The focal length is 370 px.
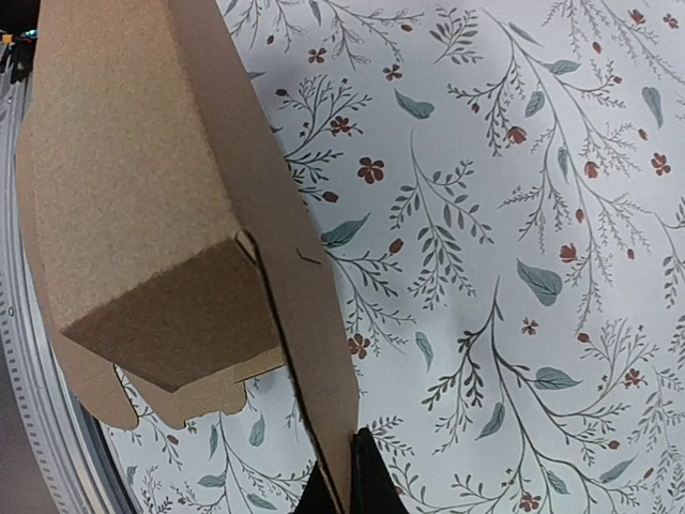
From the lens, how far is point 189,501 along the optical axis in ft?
0.761

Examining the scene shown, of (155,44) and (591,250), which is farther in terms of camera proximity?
(591,250)

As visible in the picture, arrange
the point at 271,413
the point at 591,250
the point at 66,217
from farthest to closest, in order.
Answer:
the point at 271,413 → the point at 591,250 → the point at 66,217

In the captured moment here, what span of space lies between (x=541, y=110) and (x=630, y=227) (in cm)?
9.3

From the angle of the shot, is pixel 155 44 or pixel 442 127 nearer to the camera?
pixel 155 44

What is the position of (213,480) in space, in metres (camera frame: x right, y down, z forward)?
(-0.099, 0.170, 0.228)

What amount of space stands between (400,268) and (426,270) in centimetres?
1.5

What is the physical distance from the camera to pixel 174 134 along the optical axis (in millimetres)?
61

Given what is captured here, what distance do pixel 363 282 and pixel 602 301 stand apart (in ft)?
0.488

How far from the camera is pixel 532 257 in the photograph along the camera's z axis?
0.193 metres

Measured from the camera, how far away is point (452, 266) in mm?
203

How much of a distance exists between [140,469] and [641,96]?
48.6 centimetres

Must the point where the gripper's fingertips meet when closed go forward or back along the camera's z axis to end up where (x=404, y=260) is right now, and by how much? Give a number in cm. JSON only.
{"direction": "forward", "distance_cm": 11.5}

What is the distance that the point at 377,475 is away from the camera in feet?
0.222

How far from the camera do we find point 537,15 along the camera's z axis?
0.195 meters

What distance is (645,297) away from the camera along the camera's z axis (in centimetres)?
17.6

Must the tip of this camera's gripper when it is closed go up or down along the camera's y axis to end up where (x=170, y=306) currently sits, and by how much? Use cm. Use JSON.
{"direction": "up", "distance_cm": 4.2}

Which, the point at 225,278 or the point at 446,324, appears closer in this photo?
the point at 225,278

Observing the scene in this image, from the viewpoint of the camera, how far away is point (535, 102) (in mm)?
195

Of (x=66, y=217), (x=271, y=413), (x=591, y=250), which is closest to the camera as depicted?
(x=66, y=217)

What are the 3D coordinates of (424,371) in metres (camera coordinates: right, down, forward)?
(0.047, 0.068, 0.203)

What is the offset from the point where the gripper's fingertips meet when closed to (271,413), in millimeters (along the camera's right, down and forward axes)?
(-49, 51, 127)

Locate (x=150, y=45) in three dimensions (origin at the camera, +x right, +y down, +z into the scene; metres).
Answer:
(-0.044, -0.048, 0.066)

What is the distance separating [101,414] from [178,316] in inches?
6.60

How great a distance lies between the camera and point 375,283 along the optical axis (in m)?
0.211

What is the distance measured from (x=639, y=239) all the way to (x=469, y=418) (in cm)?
15.6

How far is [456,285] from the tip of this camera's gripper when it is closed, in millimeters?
130
